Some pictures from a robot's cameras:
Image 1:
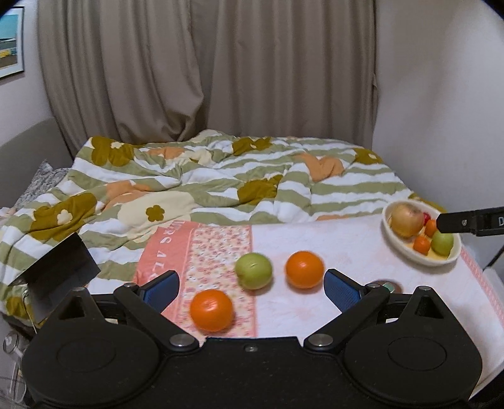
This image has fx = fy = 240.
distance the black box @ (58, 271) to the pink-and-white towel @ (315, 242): 0.78 m.
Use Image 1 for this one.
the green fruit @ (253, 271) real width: 0.05 m.
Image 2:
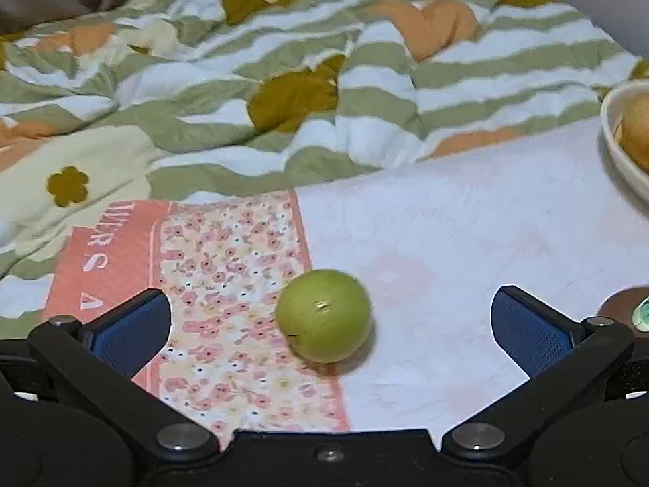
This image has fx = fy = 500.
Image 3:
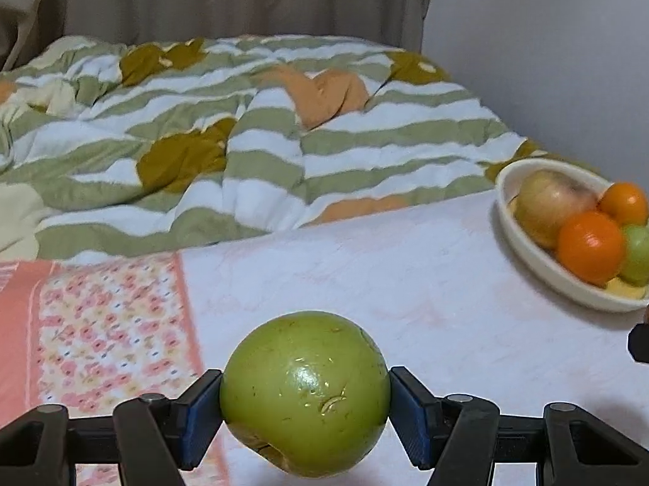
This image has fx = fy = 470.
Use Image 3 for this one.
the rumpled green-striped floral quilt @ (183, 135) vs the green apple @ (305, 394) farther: The rumpled green-striped floral quilt.
